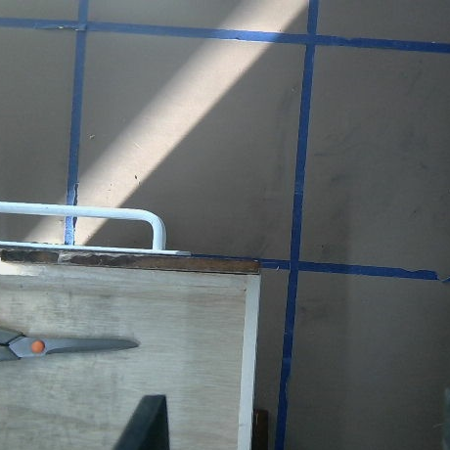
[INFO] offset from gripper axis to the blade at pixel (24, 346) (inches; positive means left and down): 8.4, 2.1
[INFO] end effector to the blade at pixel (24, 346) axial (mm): 207
